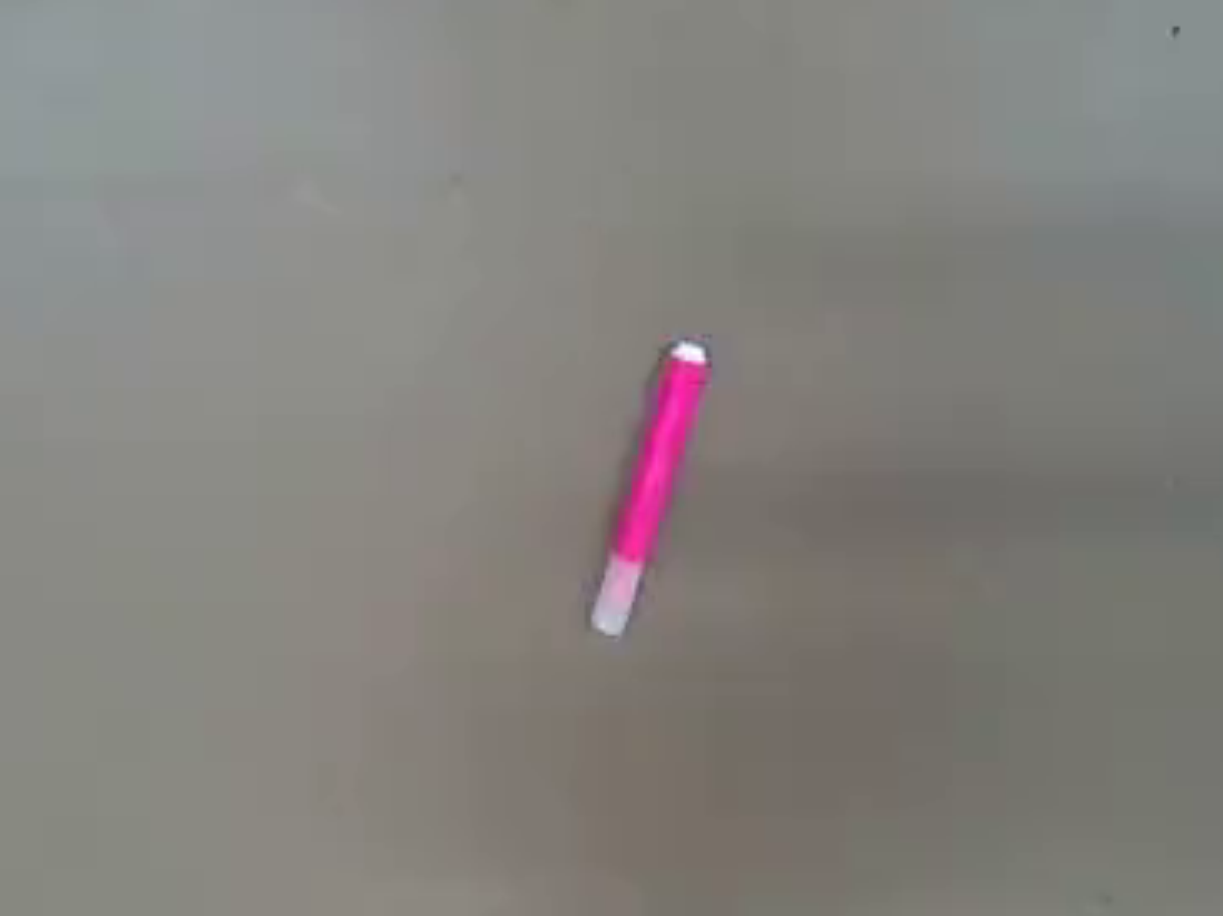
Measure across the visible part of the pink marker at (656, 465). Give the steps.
Physical span: about 13.5 cm
Opposite edges: (608, 636), (691, 343)
Span in pixels = sqrt((691 - 608)^2 + (636 - 343)^2) = 305 px
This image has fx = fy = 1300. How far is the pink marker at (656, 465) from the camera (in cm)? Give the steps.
Distance from the camera = focal length * physical span / span in pixels = 1300 * 13.5 / 305 = 57.5 cm
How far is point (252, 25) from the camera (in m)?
0.510
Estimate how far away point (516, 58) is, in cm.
51.8
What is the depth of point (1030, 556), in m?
0.591
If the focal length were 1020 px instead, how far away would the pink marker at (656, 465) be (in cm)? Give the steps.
Distance from the camera = focal length * physical span / span in pixels = 1020 * 13.5 / 305 = 45.1 cm
